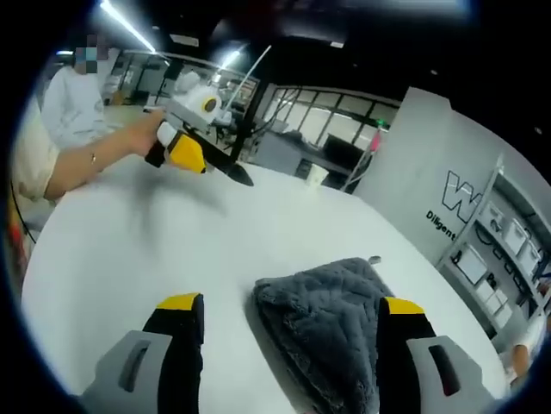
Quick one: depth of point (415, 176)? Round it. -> Roughly 78 inches
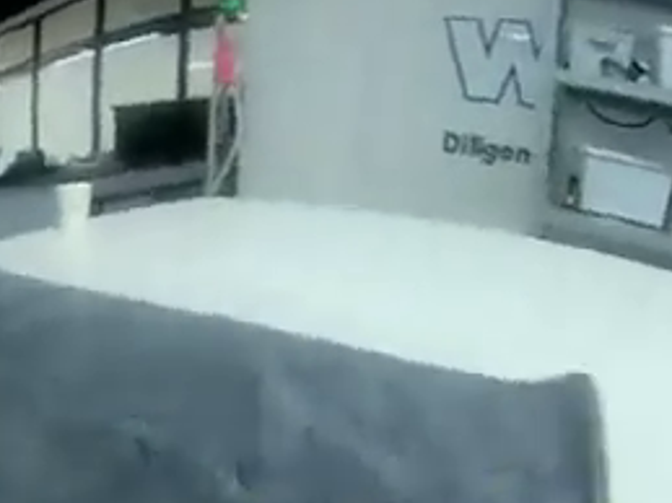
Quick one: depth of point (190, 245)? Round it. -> Roughly 31 inches
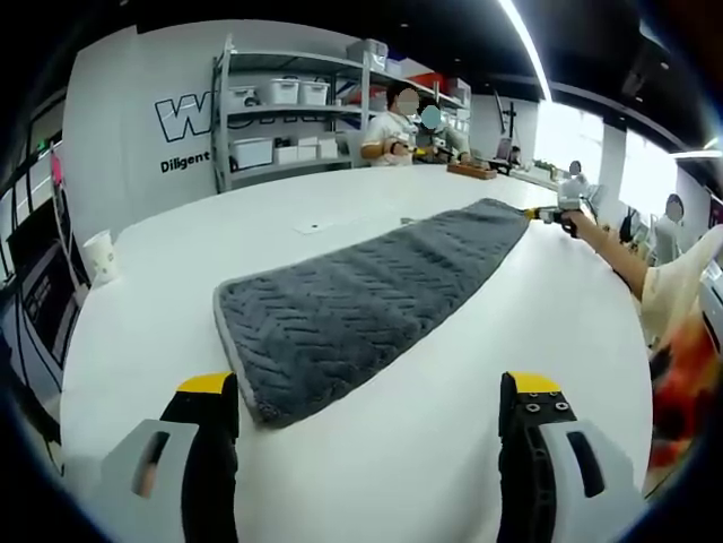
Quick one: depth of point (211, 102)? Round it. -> Roughly 61 inches
